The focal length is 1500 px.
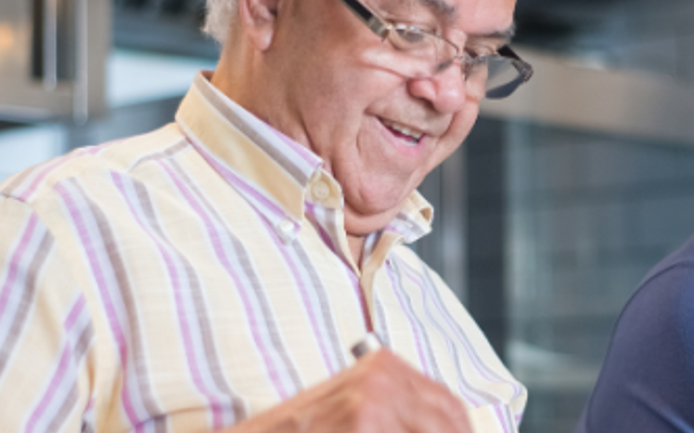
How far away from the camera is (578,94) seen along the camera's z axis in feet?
7.61

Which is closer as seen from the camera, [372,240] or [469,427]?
[469,427]

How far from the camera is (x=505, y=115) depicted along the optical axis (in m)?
2.24

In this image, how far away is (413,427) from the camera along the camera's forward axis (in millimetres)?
693

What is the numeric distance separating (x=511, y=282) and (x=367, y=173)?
1273 millimetres

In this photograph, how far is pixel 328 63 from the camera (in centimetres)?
100

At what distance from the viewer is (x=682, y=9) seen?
9.45ft

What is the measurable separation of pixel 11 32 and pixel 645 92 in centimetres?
98

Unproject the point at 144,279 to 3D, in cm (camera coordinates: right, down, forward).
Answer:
(-11, 4, 85)

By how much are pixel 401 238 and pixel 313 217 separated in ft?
0.34

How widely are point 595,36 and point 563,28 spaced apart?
68mm

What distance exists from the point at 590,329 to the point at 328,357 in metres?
1.51

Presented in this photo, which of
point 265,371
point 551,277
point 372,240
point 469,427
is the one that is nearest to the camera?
point 469,427

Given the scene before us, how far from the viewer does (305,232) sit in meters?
0.98

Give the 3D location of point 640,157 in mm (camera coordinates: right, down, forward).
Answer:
(481, -98, 2434)

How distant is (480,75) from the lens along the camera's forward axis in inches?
41.4

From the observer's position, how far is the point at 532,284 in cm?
229

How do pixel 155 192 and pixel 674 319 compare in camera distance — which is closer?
pixel 155 192

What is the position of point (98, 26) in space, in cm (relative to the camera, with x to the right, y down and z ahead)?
(-36, -28, 227)

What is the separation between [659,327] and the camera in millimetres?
1248

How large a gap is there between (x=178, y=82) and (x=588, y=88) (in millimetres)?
788

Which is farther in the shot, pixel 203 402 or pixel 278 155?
pixel 278 155

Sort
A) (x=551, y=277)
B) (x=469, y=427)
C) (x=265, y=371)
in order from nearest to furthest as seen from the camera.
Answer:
(x=469, y=427)
(x=265, y=371)
(x=551, y=277)
